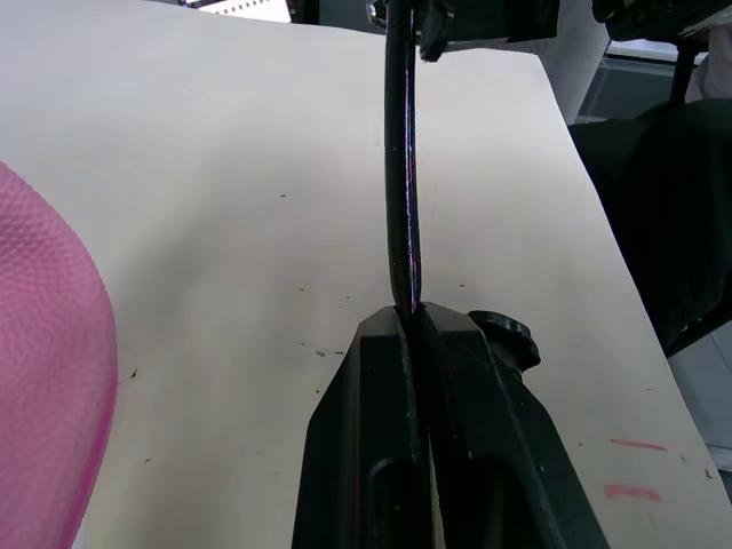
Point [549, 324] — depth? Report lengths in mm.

I'd say 204 mm.

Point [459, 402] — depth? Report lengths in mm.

I'd say 62 mm.

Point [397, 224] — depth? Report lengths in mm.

I'd say 92 mm.

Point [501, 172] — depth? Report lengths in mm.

I'd say 305 mm.

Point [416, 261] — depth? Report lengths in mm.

I'd say 92 mm.

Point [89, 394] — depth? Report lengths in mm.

I'd say 94 mm.

